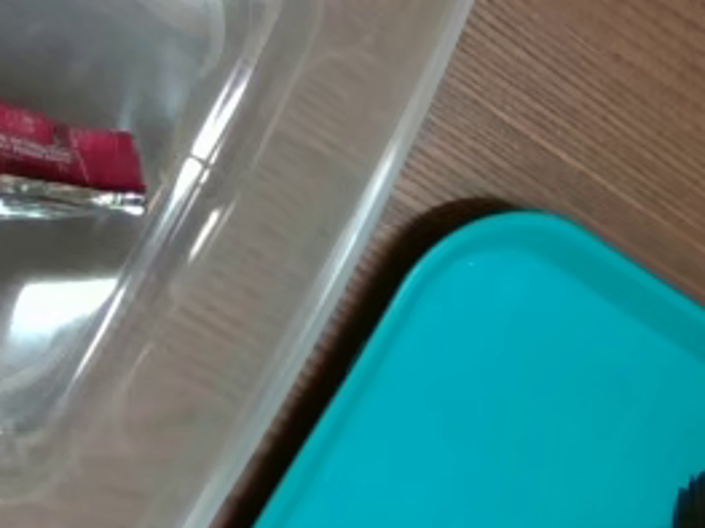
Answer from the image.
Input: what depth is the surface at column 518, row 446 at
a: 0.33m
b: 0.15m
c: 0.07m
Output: a
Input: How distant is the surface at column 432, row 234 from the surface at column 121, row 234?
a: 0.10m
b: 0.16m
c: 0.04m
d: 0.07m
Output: a
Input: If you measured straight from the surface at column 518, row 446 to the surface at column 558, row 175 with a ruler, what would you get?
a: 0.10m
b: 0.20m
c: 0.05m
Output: a
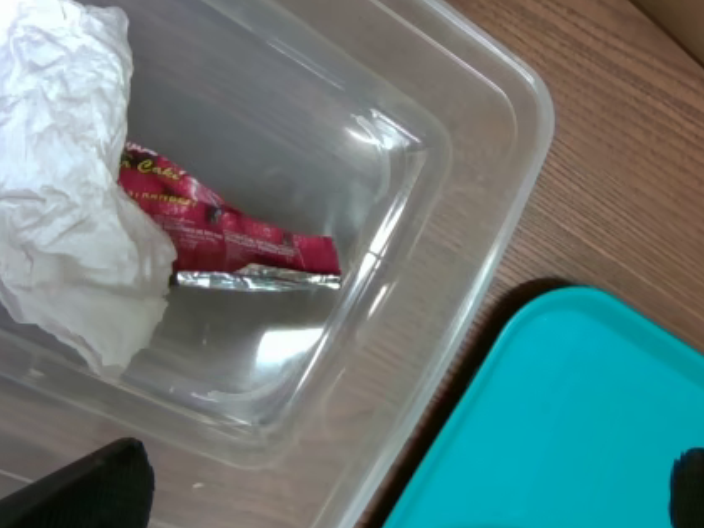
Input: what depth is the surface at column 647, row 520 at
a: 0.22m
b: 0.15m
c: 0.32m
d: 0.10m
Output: c
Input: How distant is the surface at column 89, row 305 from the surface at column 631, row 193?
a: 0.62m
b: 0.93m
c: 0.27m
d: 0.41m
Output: c
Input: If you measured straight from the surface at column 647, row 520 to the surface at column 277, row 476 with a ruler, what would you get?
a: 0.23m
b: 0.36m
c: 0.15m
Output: a
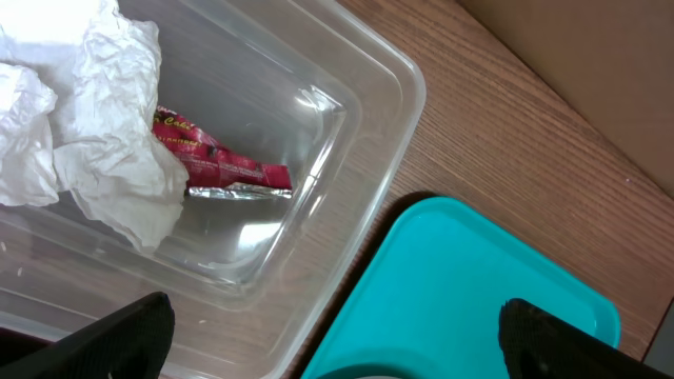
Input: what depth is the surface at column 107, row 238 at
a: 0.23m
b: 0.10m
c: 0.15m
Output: a
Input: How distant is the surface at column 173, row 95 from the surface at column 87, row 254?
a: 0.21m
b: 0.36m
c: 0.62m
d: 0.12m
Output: d
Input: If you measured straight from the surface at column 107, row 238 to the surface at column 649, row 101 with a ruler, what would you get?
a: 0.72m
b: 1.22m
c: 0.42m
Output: c
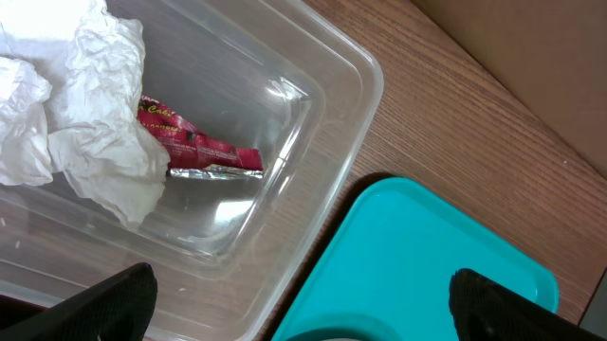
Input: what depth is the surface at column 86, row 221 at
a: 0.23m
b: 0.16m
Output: a
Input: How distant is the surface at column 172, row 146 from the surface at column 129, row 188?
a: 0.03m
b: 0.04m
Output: b
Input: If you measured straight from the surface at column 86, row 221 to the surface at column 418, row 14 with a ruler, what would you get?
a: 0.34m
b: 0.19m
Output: a
